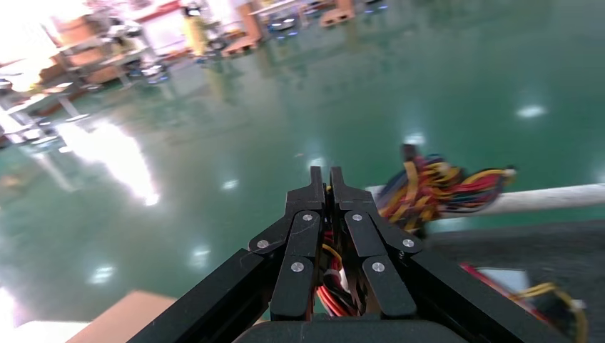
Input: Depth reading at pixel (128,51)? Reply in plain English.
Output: Depth: 6.07 m.
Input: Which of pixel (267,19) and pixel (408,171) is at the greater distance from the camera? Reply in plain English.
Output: I'd go with pixel (267,19).
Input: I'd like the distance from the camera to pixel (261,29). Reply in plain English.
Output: 6.05 m from the camera.
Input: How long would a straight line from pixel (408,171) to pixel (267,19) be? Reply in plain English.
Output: I'd say 6.64 m.
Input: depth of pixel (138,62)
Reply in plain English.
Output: Close to 6.17 m.
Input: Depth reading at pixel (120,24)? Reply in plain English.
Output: Maybe 5.87 m.
